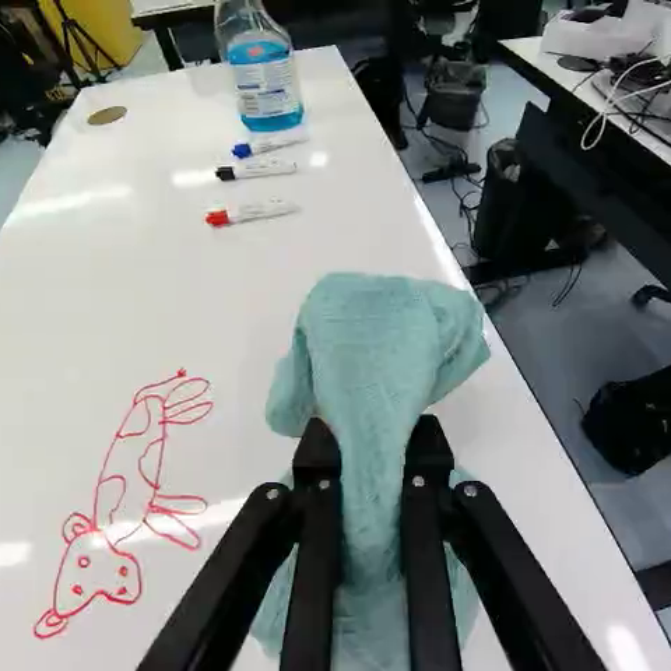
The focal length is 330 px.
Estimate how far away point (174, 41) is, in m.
1.303
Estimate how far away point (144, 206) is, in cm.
47.8
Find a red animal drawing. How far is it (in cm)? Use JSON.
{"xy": [95, 569], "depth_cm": 23.7}
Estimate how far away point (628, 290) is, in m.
1.359
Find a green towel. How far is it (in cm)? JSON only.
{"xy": [385, 345], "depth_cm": 14.5}
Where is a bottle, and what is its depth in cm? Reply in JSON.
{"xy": [257, 48], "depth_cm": 49.1}
